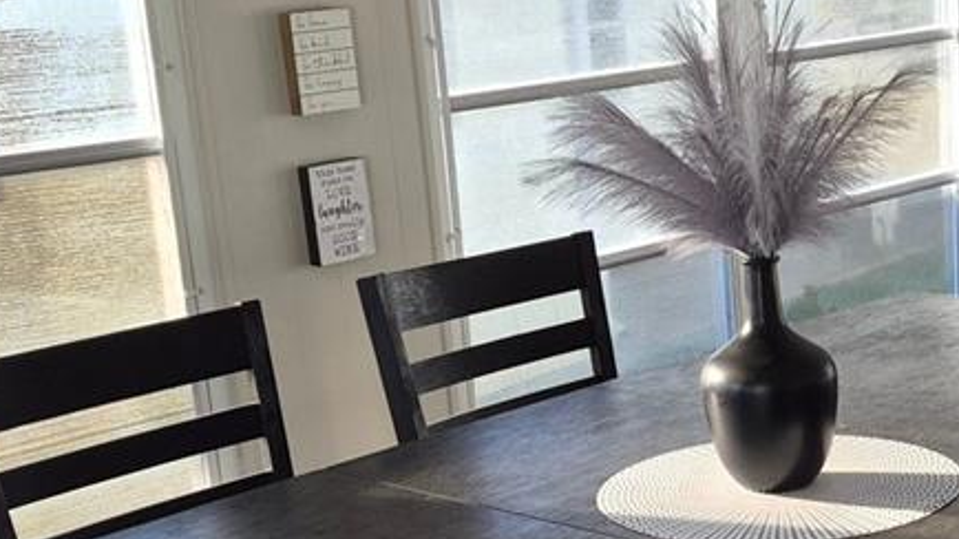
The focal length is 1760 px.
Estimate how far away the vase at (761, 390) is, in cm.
191.8
